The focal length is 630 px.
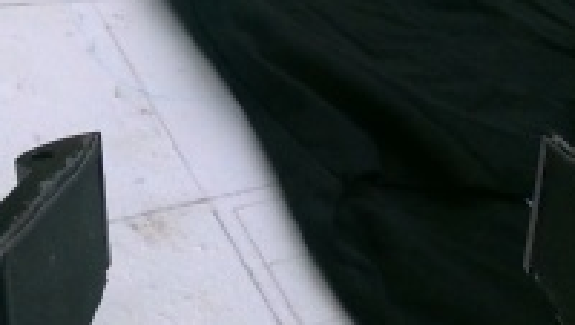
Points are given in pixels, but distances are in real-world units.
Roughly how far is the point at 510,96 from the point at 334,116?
109 mm

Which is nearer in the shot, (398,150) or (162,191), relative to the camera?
(162,191)

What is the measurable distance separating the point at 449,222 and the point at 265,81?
0.280 ft

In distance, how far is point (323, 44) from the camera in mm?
252

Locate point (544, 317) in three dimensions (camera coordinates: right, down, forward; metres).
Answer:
(0.081, 0.049, 0.203)

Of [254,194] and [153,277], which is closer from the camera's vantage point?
[153,277]

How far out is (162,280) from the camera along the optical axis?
7.12 inches

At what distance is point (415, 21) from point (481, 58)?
0.042 metres

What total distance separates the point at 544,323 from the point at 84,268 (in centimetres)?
16.3

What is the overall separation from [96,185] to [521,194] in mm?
193

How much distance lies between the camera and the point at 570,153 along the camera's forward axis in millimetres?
99

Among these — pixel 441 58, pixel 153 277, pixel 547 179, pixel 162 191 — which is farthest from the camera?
pixel 441 58

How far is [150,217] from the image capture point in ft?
0.647

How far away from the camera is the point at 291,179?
216mm

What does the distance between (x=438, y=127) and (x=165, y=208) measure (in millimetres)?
107

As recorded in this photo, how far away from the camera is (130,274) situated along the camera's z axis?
0.180m

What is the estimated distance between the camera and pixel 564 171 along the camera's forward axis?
9.8 cm

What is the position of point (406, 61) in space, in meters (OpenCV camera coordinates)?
(0.056, -0.048, 0.297)

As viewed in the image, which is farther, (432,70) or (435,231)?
(432,70)

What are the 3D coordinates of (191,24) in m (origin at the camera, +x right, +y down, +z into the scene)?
(-0.043, -0.062, 0.275)

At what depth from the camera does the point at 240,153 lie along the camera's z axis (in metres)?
0.230

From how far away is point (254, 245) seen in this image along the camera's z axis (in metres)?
0.199

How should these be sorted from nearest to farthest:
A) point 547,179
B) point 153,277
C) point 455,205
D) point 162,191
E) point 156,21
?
point 547,179, point 153,277, point 162,191, point 455,205, point 156,21
